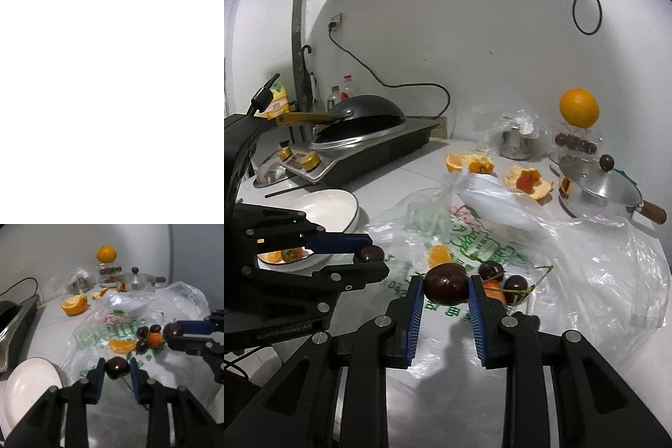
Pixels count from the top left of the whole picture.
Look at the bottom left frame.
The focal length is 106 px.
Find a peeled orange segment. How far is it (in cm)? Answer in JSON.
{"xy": [123, 346], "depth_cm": 19.5}
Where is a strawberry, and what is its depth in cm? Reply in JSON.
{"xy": [155, 339], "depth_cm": 18.8}
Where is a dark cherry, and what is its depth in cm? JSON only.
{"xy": [117, 368], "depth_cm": 10.9}
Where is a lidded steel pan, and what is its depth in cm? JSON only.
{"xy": [135, 283], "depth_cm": 32.7}
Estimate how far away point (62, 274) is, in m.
0.448
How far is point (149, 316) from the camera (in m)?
0.242
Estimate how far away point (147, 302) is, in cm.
20.6
